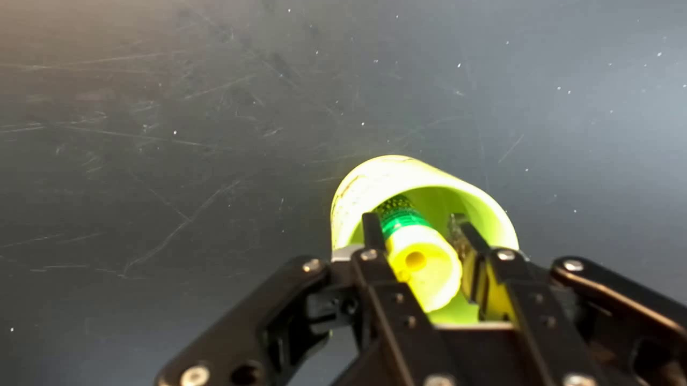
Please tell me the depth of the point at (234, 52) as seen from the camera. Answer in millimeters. Around 241 mm
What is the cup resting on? A dark, scratched surface
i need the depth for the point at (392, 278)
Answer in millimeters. Around 112 mm
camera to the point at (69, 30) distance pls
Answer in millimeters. Around 233 mm
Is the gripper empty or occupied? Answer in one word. Occupied
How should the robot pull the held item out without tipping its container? Slowly, straight out through the opening
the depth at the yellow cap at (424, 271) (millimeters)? Around 155 mm
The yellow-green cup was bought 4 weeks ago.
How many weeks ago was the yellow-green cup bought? The yellow-green cup was bought 4 weeks ago.
